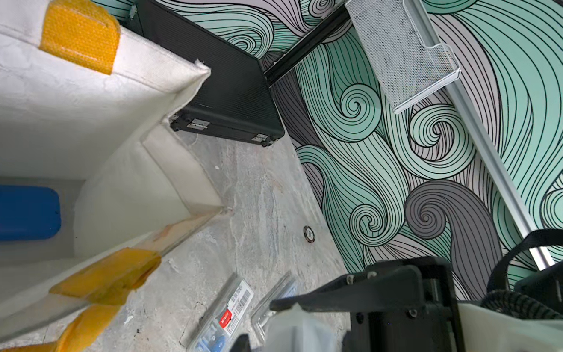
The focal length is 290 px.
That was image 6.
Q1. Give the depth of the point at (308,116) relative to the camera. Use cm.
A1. 84.3

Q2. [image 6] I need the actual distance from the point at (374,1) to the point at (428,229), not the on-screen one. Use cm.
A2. 52.5

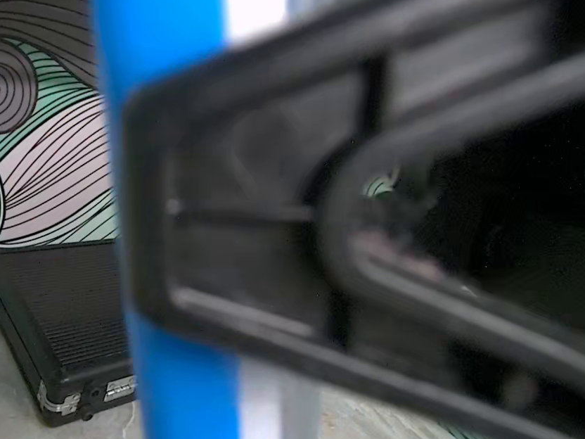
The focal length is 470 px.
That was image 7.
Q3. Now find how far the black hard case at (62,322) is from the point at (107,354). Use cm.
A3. 5.6

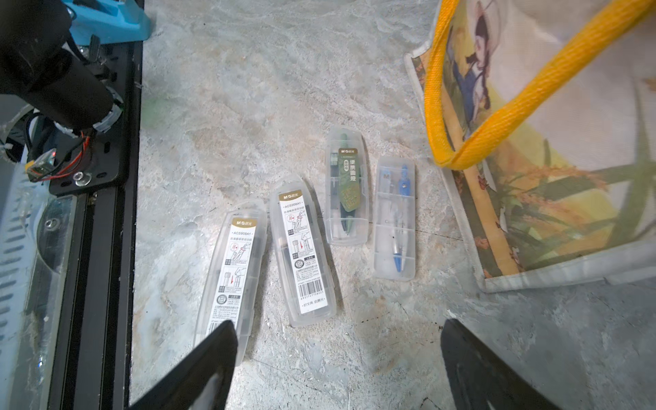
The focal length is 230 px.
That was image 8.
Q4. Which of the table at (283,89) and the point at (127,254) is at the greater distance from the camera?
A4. table at (283,89)

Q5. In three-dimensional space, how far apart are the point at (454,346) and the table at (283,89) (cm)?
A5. 33.8

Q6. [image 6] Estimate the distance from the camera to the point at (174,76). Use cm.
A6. 22.4

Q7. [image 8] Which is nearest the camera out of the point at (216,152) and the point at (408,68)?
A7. point at (216,152)

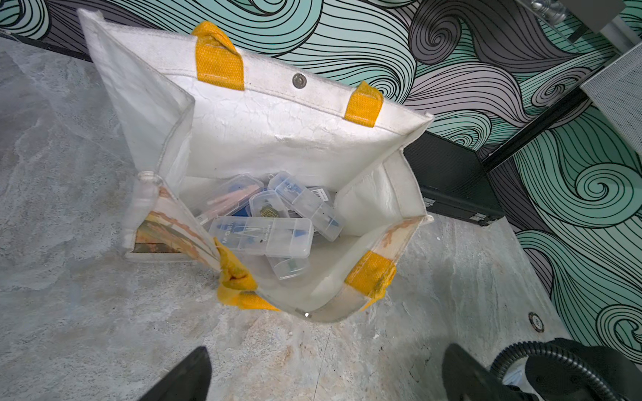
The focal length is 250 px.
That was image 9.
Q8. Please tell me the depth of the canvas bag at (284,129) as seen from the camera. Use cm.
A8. 27.0

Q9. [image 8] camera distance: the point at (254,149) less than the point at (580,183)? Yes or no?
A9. no

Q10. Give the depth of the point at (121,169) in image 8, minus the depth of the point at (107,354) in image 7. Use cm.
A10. -15.0

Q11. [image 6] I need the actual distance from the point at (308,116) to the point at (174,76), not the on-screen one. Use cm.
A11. 64.7

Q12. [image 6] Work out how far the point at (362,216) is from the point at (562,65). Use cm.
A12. 51.7

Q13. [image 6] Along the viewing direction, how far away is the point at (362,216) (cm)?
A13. 78.4

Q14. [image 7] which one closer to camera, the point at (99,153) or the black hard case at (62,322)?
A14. black hard case at (62,322)

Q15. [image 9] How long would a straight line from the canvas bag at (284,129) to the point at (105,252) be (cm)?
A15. 24.6

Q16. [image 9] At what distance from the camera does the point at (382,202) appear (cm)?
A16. 28.9

